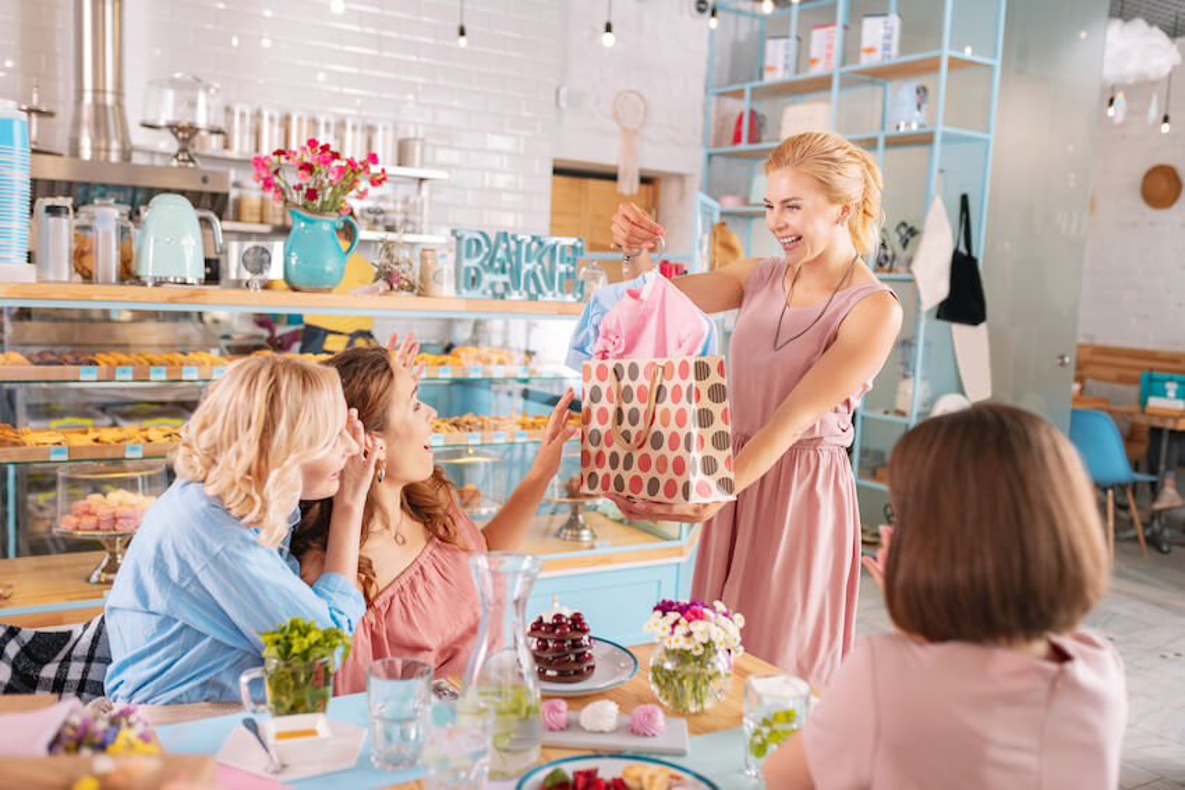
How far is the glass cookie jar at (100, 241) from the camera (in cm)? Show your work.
Edges: (104, 199), (104, 284)
Physical size ≈ 24.5 cm
Size in pixels = 284 - 199 = 85 px
Focal length ≈ 990 px
Distance from the camera = focal length × physical size / size in pixels = 990 × 24.5 / 85 = 285.4 cm
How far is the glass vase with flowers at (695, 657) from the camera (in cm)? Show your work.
Edges: (694, 600), (694, 713)
Physical size ≈ 18.1 cm
Size in pixels = 713 - 600 = 113 px
Distance from the camera = focal length × physical size / size in pixels = 990 × 18.1 / 113 = 158.6 cm
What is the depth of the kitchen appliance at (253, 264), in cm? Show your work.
Edges: (222, 264), (284, 264)
Physical size ≈ 19.6 cm
Size in pixels = 284 - 222 = 62 px
Distance from the camera = focal length × physical size / size in pixels = 990 × 19.6 / 62 = 313.0 cm
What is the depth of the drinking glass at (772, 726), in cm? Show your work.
Edges: (768, 675), (761, 778)
Physical size ≈ 14.2 cm
Size in pixels = √((768 - 761)² + (778 - 675)²) = 103 px
Distance from the camera = focal length × physical size / size in pixels = 990 × 14.2 / 103 = 136.5 cm
